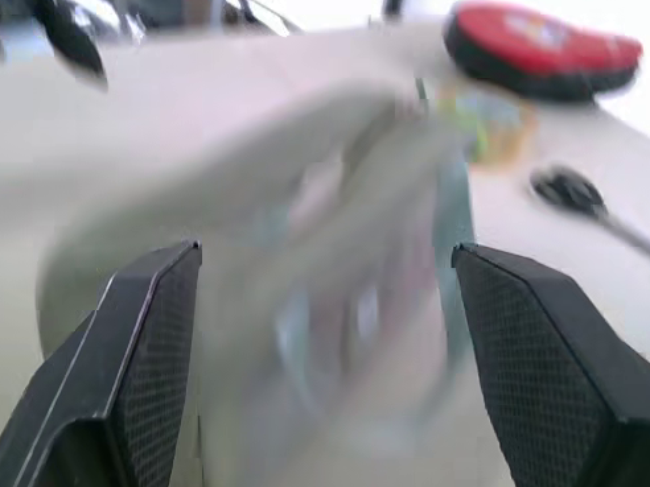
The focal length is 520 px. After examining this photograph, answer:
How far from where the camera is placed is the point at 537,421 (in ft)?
0.238

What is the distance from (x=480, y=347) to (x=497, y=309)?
1.1 centimetres

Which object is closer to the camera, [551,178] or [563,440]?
[563,440]

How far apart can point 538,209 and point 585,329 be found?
46.5 centimetres

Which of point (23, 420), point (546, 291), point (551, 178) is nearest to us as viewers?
point (23, 420)

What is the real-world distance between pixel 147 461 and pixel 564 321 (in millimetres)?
57

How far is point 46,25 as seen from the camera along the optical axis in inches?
12.07

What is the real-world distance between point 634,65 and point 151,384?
0.806 meters

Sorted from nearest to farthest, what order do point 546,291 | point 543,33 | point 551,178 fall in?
point 546,291
point 551,178
point 543,33

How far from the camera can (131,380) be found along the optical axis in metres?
0.061

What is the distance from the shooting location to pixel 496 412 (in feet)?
0.281

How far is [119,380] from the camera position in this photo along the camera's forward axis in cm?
5.9

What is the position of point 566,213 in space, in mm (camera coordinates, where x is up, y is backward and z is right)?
(29, -503, 223)

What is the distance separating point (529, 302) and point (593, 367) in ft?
0.044

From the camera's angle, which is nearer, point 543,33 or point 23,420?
point 23,420

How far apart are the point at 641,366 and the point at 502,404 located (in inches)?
0.89

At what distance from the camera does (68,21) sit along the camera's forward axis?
0.310m

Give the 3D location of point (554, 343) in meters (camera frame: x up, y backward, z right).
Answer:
(-0.013, -0.069, 0.029)

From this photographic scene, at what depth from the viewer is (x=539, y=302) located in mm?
74

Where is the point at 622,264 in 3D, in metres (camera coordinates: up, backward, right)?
(-0.017, -0.459, 0.249)

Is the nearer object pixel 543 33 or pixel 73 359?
pixel 73 359

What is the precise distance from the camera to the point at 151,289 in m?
0.072

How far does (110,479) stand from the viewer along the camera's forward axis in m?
0.059
